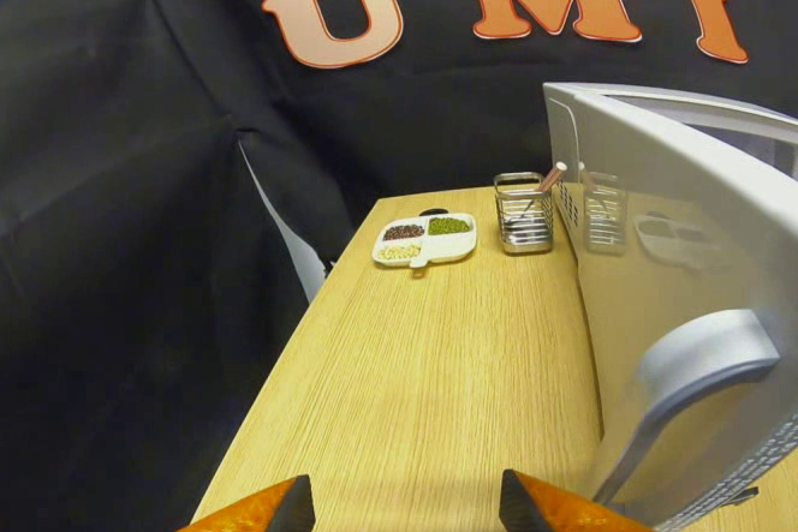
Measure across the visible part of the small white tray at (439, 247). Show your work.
Actual span ~ 17.2 cm
Opposite edges: (373, 247), (477, 236)
Span in pixels = sqrt((477 - 373)**2 + (247 - 236)**2) = 105 px
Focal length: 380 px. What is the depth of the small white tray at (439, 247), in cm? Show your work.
Depth = focal length * actual span / span in pixels = 380 * 17.2 / 105 = 62.2 cm
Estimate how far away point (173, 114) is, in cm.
61.6
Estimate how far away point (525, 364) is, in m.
0.379
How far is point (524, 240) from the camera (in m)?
0.540
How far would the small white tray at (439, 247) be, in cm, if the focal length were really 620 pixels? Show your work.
Depth = focal length * actual span / span in pixels = 620 * 17.2 / 105 = 101.6 cm
